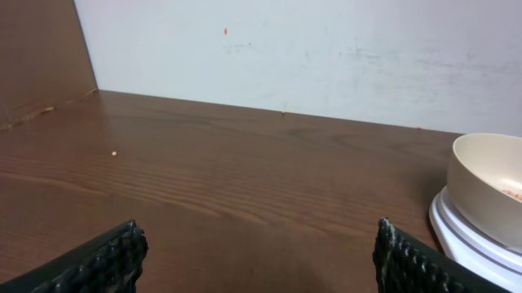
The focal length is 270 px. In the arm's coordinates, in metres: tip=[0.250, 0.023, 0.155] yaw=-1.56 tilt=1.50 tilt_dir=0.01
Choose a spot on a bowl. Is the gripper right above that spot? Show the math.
Bowl: at (484, 169)
Going straight down, the gripper lands: below the image
Error right in the image ≈ 0.291 m
Error up in the image ≈ 0.216 m
Image right, in the arm's axes = (cos(yaw), sin(yaw)) = (cos(-1.56), sin(-1.56)) = (0.011, -1.000)
Image up, in the arm's axes = (-sin(yaw), cos(yaw)) = (1.000, 0.011)
Move = error right × image right + error up × image up = 0.291 × (0.011, -1.000) + 0.216 × (1.000, 0.011) = (0.219, -0.289) m
New position = tip + move = (0.250, 0.023) + (0.219, -0.289) = (0.469, -0.266) m
Length of the move = √(0.219² + (-0.289)²) = 0.363 m
Lined up (within 0.02 m)? 0.363 ≥ 0.02, so no
